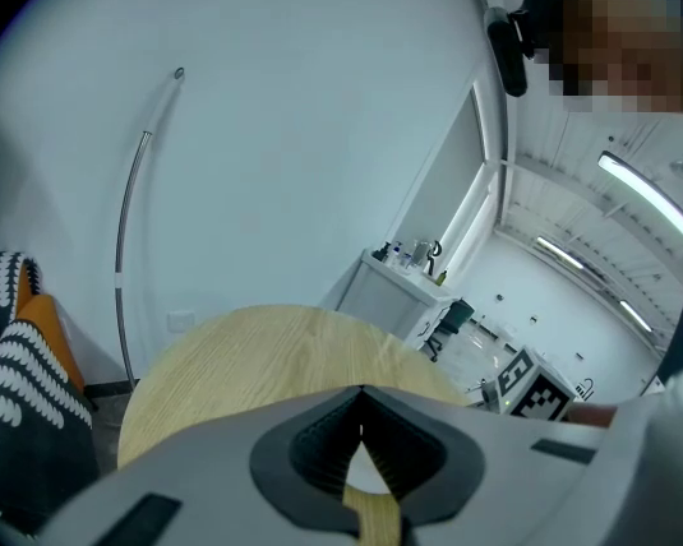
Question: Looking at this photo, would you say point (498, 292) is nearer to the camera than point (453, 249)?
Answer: no

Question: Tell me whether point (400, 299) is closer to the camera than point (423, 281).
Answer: yes

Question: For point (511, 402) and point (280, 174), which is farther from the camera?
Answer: Point (280, 174), it's more distant.

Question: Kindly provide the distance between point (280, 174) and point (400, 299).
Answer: Around 0.77m.

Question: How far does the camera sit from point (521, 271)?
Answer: It's roughly 3.36m from the lens.

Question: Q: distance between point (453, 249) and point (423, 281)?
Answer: I get 1.50m.

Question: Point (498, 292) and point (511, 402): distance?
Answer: Around 5.00m, point to point.

